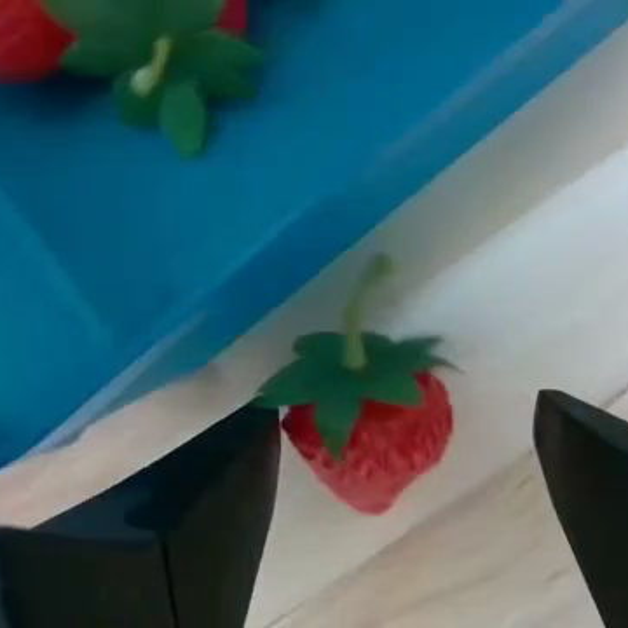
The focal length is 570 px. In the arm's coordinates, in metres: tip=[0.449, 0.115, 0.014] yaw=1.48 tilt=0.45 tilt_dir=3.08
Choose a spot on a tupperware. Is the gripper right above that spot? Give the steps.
Tupperware: at (18, 299)
Where the gripper would land: (404, 418)
Error right in the picture ≈ -0.077 m
Error up in the picture ≈ 0.024 m
Picture right, in the arm's axes = (cos(yaw), sin(yaw)) = (cos(1.48), sin(1.48)) = (0.091, 0.996)
Picture up, in the arm's axes = (-sin(yaw), cos(yaw)) = (-0.996, 0.091)
Move = error right × picture right + error up × picture up = -0.077 × (0.091, 0.996) + 0.024 × (-0.996, 0.091) = (-0.031, -0.075) m
New position = tip + move = (0.449, 0.115) + (-0.031, -0.075) = (0.418, 0.040) m
Length of the move = √((-0.031)² + (-0.075)²) = 0.081 m
Lined up (within 0.02 m)? 0.081 ≥ 0.02, so no
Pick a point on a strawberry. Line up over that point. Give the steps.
Strawberry: at (365, 414)
Where the gripper would land: (404, 418)
Error right in the picture ≈ -0.007 m
Error up in the picture ≈ 0.001 m
Picture right, in the arm's axes = (cos(yaw), sin(yaw)) = (cos(1.48), sin(1.48)) = (0.091, 0.996)
Picture up, in the arm's axes = (-sin(yaw), cos(yaw)) = (-0.996, 0.091)
Move = error right × picture right + error up × picture up = -0.007 × (0.091, 0.996) + 0.001 × (-0.996, 0.091) = (-0.002, -0.007) m
New position = tip + move = (0.449, 0.115) + (-0.002, -0.007) = (0.447, 0.108) m
Length of the move = √((-0.002)² + (-0.007)²) = 0.007 m
Lined up to begin with (within 0.02 m)? 0.007 < 0.02, so yes
